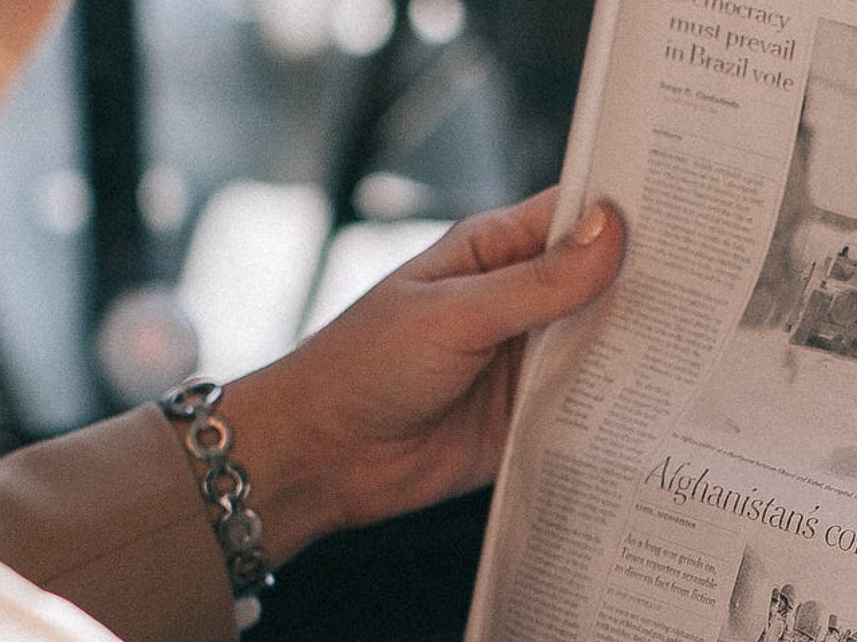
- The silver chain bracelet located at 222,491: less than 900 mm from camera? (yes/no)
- yes
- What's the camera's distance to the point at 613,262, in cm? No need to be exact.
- Looking through the camera, the point at 613,262 is about 35 cm away.
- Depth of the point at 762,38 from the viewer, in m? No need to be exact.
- Measured from the camera, the point at 762,38 is 0.33 m away.
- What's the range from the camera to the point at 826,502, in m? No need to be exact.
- From the lens, the point at 826,502 is about 0.35 m away.
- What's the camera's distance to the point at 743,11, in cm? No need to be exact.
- The point at 743,11 is at a depth of 33 cm.
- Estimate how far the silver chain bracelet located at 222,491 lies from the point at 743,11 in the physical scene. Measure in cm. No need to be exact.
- The distance of the point at 743,11 from the silver chain bracelet located at 222,491 is about 19 cm.
